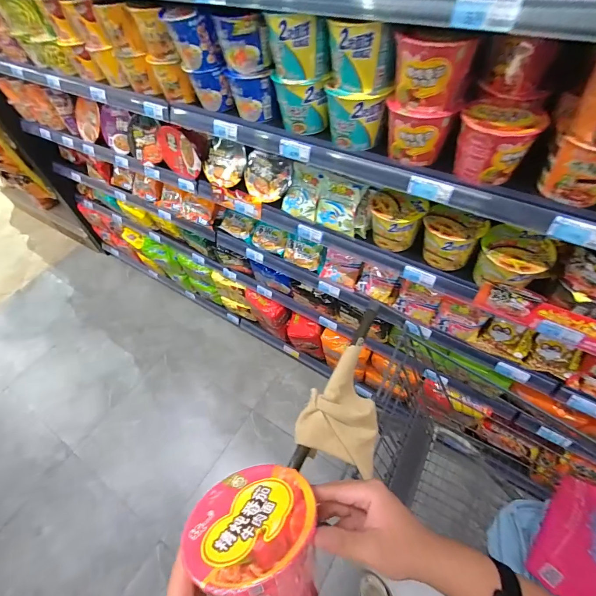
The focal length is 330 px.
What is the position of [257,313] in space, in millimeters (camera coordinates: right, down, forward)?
(-195, 76, 1614)

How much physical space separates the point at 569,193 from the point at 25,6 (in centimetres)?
146.6

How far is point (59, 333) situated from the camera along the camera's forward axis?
2.008 m

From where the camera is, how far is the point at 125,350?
1.879 metres

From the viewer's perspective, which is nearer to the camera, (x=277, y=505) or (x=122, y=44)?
(x=277, y=505)

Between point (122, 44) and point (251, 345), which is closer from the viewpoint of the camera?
point (122, 44)

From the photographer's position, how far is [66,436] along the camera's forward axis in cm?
159.5

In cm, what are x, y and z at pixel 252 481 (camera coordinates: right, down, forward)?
(-5.3, 21.2, 38.4)

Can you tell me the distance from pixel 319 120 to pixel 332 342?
0.834 metres

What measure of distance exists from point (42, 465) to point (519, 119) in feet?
6.853

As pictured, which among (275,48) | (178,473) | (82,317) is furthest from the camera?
(82,317)

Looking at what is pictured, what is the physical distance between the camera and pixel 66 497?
144.1 cm

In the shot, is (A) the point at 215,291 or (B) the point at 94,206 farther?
(B) the point at 94,206

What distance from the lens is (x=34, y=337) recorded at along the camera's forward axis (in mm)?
1989

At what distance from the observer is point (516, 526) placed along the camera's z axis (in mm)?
866

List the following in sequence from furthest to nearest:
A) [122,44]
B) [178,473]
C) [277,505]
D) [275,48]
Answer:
[178,473], [122,44], [275,48], [277,505]

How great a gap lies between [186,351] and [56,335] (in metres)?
0.878

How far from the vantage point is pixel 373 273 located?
1035 mm

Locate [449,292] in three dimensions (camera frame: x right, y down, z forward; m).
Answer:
(0.376, -0.014, 0.823)

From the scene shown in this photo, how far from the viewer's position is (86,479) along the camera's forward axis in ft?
4.840

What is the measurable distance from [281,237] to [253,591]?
1018 millimetres

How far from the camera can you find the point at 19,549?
1.317 m

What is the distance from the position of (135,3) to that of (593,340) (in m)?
1.240
